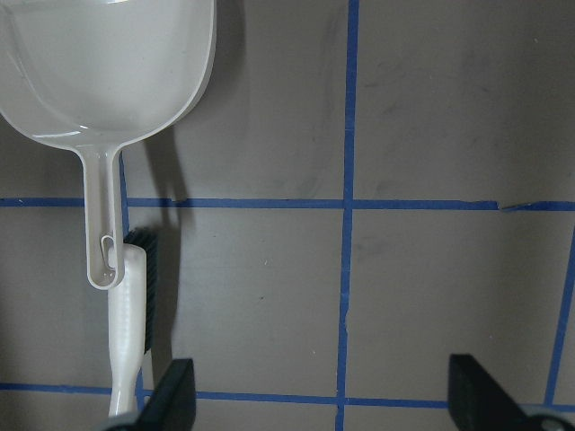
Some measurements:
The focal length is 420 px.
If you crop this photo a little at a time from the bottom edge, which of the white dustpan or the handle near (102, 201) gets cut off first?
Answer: The handle.
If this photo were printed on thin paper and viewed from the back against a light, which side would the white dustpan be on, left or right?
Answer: Right.
